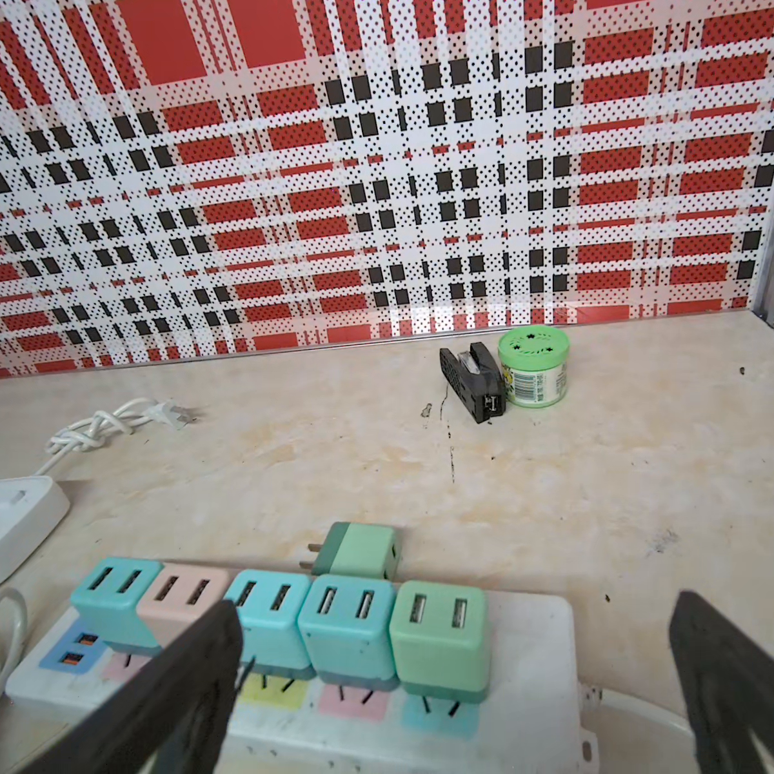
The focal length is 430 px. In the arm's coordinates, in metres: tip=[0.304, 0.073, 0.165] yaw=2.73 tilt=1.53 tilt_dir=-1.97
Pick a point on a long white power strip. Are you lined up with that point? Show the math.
Long white power strip: pixel (354, 729)
Spot straight below the gripper: below the image
Error right in the image ≈ -0.058 m
Error up in the image ≈ 0.039 m
Image right, in the arm's axes = (cos(yaw), sin(yaw)) = (cos(2.73), sin(2.73)) = (-0.916, 0.400)
Image up, in the arm's axes = (-sin(yaw), cos(yaw)) = (-0.400, -0.916)
Move = error right * image right + error up * image up = -0.058 * (-0.916, 0.400) + 0.039 * (-0.400, -0.916) = (0.038, -0.059) m
Goal = tip + move = (0.304, 0.073) + (0.038, -0.059) = (0.342, 0.014) m
Distance to move = sqrt(0.038^2 + (-0.059)^2) = 0.070 m
Lined up (within 0.02 m)? 0.070 >= 0.02, so no
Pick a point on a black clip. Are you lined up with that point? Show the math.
Black clip: pixel (474, 375)
Spot straight below the gripper: below the image
Error right in the image ≈ 0.013 m
Error up in the image ≈ 0.315 m
Image right, in the arm's axes = (cos(yaw), sin(yaw)) = (cos(2.73), sin(2.73)) = (-0.916, 0.400)
Image up, in the arm's axes = (-sin(yaw), cos(yaw)) = (-0.400, -0.916)
Move = error right * image right + error up * image up = 0.013 * (-0.916, 0.400) + 0.315 * (-0.400, -0.916) = (-0.138, -0.283) m
Goal = tip + move = (0.304, 0.073) + (-0.138, -0.283) = (0.166, -0.210) m
Distance to move = sqrt((-0.138)^2 + (-0.283)^2) = 0.315 m
Lined up (within 0.02 m)? 0.315 >= 0.02, so no
